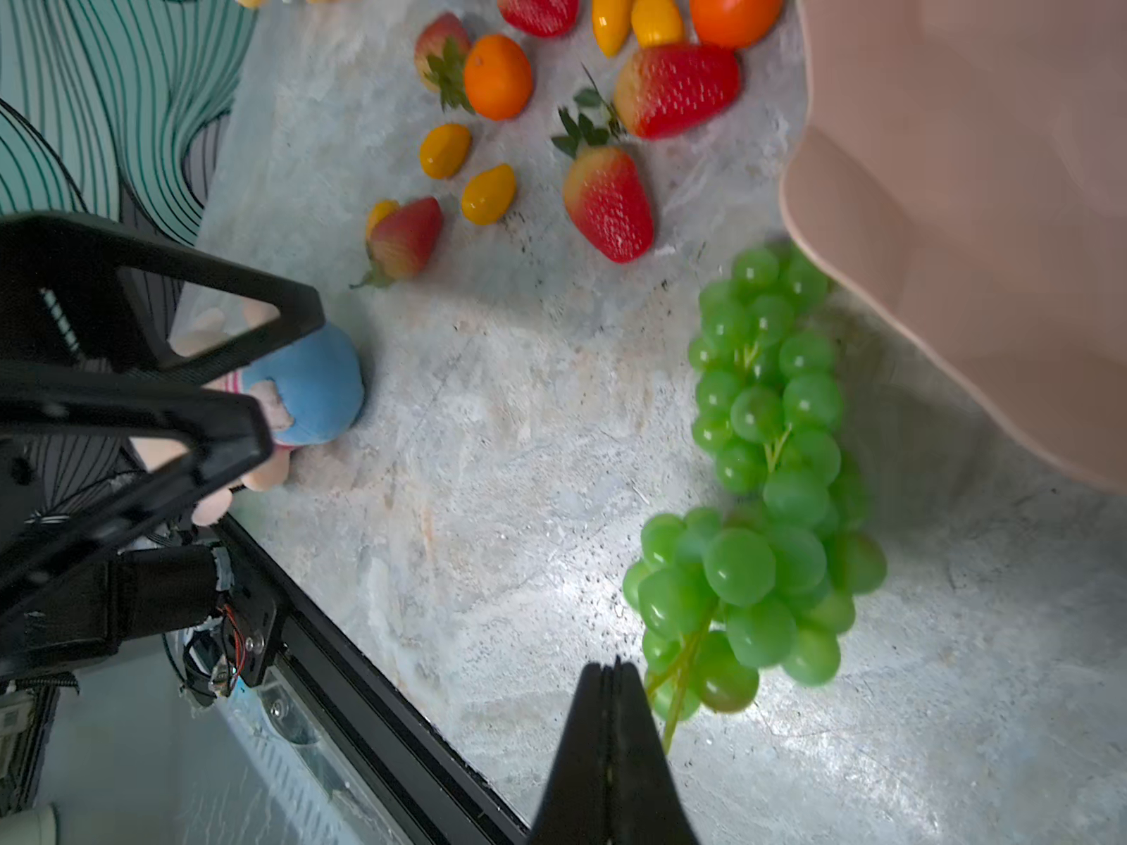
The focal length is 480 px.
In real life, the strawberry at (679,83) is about 2.4 inches long.
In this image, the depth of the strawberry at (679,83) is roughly 8.7 inches.
